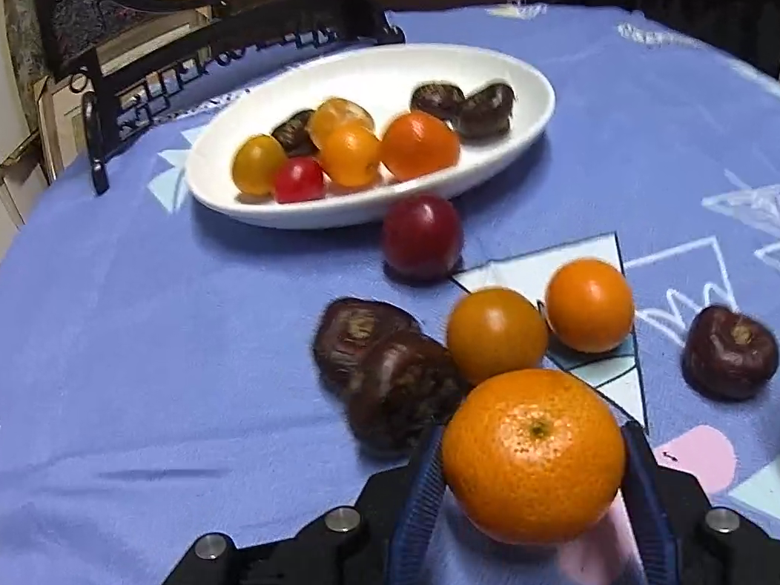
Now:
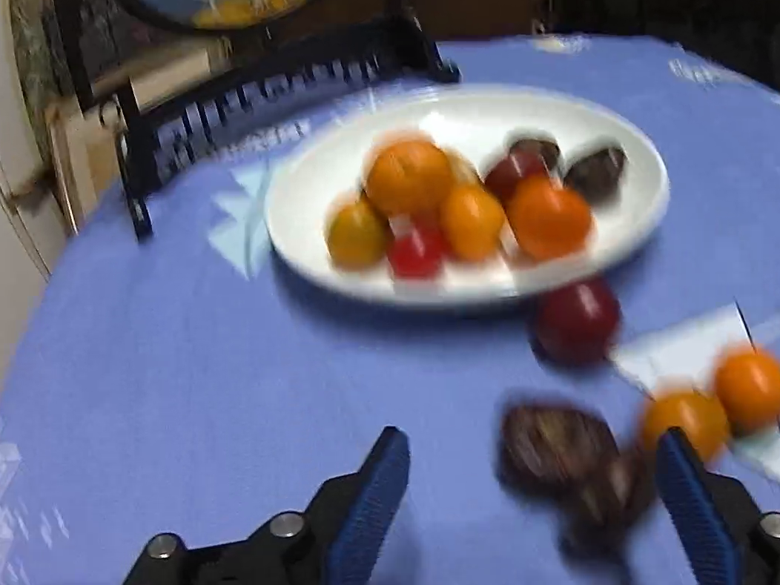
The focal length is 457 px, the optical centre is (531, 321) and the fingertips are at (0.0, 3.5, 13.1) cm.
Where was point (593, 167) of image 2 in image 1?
[480, 104]
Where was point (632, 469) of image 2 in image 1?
[411, 359]
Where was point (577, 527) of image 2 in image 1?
[353, 412]
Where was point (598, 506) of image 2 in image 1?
[360, 387]
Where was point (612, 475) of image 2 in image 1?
[384, 362]
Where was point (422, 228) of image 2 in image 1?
[306, 160]
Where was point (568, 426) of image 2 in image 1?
[372, 321]
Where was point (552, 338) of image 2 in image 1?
[391, 248]
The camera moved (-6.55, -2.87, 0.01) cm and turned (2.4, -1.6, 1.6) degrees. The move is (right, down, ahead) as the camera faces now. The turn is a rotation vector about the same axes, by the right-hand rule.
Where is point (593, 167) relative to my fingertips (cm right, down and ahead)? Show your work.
Match in image 1: (480, 104)
Lens distortion: too large to triangulate
Depth ≈ 26.8 cm
Right of the camera ≈ 3.8 cm
Down from the camera ≈ -9.5 cm
Offset = (right, down, depth) − fingertips = (3.8, -9.5, 26.8) − (0.0, 3.5, 13.1) = (3.8, -13.0, 13.7) cm
Between the fingers? no
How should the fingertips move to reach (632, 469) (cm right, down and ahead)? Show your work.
Match in image 1: (411, 359)
Lens distortion: small
With the camera's turn undone = (411, 359) rotated by (-2.4, 1.6, -1.6) degrees = (425, 381)
Parallax in x = 425 − 632 = -207 px
Pixels from centre = 425 − 531 = -106 px
Depth = (focal length × move right − pixels from centre × move ahead) / parallax = (457 × (-6.55) − (-106) × 0.01) / (-207) = (-2993.35 − (-1.06)) / (-207) = -2992.29 / (-207) = 14.5 cm
Right of the camera ≈ 3.3 cm
Down from the camera ≈ 4.9 cm
Offset = (right, down, depth) − fingertips = (3.3, 4.9, 14.5) − (0.0, 3.5, 13.1) = (3.3, 1.4, 1.4) cm
Between the fingers? maybe
